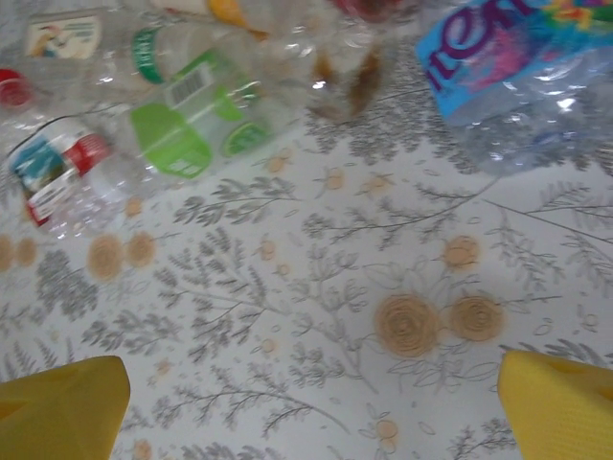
**If the arm swaps the places of the green-label bottle at pixel <196, 119> and the blue-label bottle at pixel <508, 57>, which way does the green-label bottle at pixel <196, 119> travel in the image, left or right?**
right

**Which side edge, left or right, could the blue-label bottle at pixel <508, 57> reach with the shorter sideways trip?**
right

**Where would you grab the green-label bottle at pixel <196, 119>, its left or right side, to pull it out toward the nearest side edge of the image?**
left

